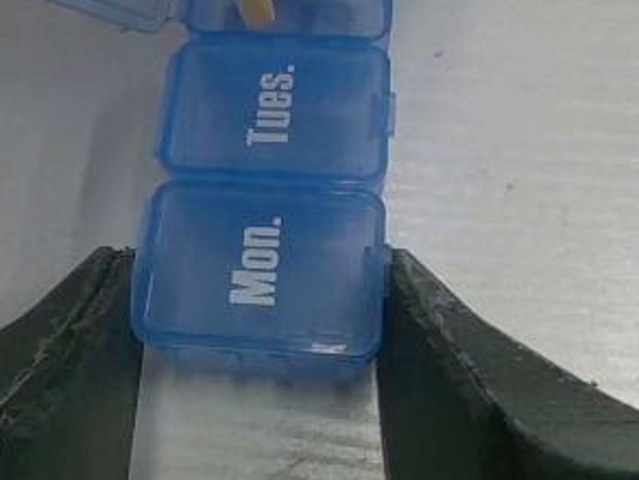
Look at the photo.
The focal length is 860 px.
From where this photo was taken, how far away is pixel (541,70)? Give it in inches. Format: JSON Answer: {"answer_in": 6.8}
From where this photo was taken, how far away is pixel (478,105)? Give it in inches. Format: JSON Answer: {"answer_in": 6.7}
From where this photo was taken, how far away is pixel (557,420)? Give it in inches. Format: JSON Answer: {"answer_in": 3.1}
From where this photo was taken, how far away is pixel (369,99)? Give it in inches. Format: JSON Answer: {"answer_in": 5.7}
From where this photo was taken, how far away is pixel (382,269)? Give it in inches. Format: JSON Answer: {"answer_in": 5.3}
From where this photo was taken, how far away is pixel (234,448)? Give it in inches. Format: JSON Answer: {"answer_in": 5.7}
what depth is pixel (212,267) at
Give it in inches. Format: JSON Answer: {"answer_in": 5.2}
